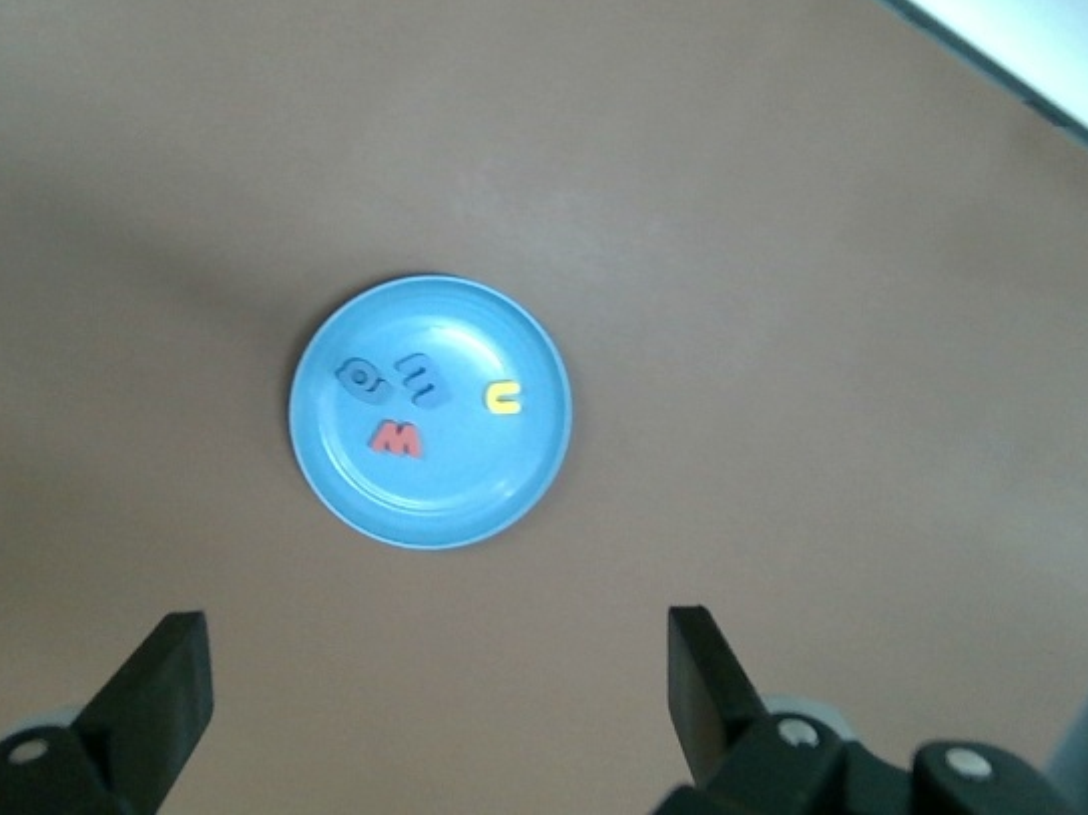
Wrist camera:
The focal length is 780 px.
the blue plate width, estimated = 19.6 centimeters
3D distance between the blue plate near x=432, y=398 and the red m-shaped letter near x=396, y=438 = 3.9 centimeters
